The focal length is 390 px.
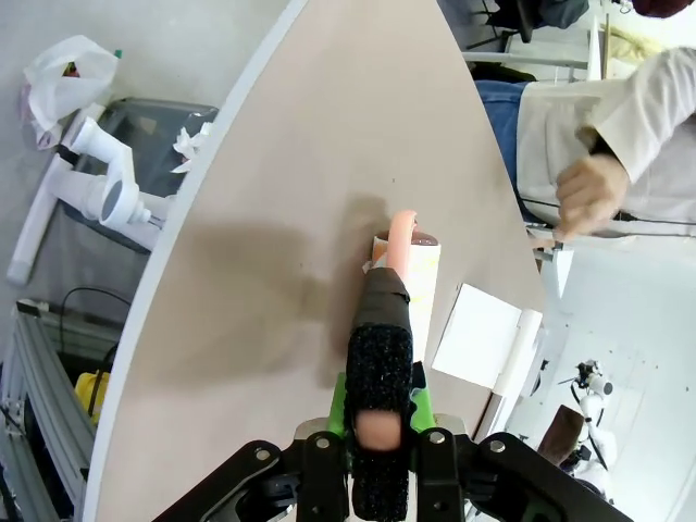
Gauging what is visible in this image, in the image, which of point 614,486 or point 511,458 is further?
point 614,486

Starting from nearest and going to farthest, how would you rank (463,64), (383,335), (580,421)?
(383,335), (463,64), (580,421)

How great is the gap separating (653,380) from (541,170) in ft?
11.994

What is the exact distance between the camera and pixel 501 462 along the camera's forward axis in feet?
0.295

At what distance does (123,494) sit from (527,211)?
0.737 meters

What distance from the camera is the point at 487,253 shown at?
0.479m

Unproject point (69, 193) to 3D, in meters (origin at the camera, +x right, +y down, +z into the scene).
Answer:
(-0.497, -0.132, 0.570)

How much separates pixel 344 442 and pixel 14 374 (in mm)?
902

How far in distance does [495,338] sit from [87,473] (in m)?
0.485

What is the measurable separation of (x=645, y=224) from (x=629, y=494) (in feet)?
12.219

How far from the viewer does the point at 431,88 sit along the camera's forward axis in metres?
0.278

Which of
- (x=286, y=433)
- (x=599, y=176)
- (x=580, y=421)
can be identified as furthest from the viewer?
(x=580, y=421)

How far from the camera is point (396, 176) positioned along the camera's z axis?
0.888 ft

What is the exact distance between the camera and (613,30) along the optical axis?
2.269m

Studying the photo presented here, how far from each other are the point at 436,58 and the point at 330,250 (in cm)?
17.6

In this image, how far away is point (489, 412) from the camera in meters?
0.762

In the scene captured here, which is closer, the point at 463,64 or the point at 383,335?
the point at 383,335

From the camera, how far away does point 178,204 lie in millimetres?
158

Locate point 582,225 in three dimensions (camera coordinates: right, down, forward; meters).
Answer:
(0.283, -0.050, 0.416)

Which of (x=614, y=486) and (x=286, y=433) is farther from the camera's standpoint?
(x=614, y=486)

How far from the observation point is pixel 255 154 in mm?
175

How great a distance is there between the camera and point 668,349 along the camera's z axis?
2.853 m

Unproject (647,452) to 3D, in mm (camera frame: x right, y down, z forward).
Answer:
(2843, 1766, 2648)
